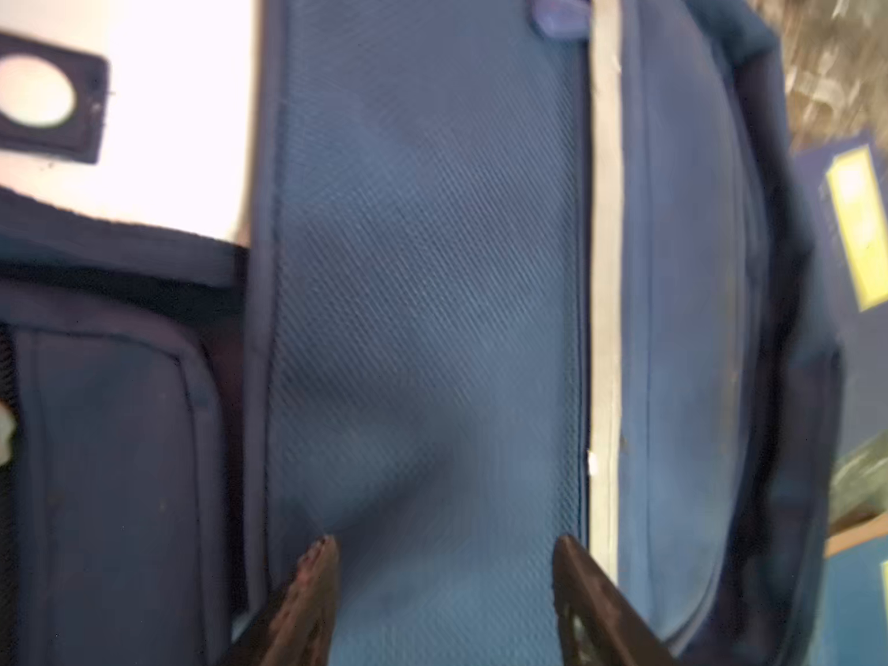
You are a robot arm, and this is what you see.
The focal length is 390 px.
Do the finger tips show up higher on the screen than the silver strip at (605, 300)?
no
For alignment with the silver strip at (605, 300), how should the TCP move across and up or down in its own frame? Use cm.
5.3 centimetres to the right; 4.0 centimetres up
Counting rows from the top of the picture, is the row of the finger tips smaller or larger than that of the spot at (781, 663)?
smaller
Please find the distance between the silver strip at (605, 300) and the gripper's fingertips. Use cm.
8.7 centimetres
